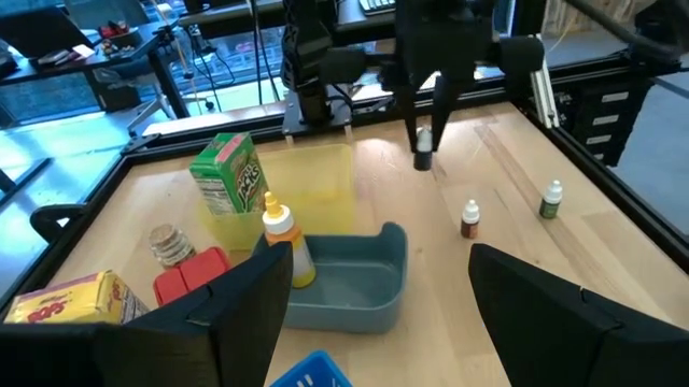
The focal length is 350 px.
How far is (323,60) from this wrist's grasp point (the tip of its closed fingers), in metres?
0.239

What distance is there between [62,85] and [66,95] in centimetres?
9.4

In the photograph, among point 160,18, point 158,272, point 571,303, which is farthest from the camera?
point 160,18

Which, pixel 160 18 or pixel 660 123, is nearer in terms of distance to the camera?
pixel 660 123

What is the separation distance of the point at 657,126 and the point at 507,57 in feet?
7.372

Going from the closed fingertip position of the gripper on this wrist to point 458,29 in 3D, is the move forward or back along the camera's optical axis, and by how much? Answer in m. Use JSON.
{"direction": "forward", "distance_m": 0.127}

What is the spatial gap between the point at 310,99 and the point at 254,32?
489 millimetres

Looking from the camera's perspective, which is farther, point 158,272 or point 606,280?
point 158,272

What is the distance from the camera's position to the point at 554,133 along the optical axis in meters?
0.529

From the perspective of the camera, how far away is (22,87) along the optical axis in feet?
10.163

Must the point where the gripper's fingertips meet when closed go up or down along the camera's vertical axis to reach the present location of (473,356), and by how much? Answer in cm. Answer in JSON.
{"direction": "down", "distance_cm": 11.9}

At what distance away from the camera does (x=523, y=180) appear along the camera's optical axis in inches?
18.21

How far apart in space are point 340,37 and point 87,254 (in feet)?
2.594

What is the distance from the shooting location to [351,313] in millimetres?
297

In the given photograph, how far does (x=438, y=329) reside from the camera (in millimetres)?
323

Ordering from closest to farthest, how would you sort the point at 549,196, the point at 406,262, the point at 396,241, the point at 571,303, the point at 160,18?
the point at 571,303, the point at 406,262, the point at 396,241, the point at 549,196, the point at 160,18

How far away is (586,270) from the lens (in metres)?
0.346

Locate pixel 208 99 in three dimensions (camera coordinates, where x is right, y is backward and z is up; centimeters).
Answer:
(-113.0, -281.3, 79.3)

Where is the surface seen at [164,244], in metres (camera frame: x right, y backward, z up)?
(-0.208, -0.393, -0.054)

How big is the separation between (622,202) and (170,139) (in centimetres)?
74.1

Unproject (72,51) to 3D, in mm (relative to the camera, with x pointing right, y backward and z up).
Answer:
(-1399, -1753, 744)

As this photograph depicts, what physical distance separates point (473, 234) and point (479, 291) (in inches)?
12.45

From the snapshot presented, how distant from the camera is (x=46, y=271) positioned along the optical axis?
449 mm

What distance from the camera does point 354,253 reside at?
1.273 feet

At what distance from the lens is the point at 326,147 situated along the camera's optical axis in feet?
1.591

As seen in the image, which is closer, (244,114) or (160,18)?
(244,114)

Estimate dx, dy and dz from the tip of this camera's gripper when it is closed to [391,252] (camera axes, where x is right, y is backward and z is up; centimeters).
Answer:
(3.6, -26.0, -3.9)
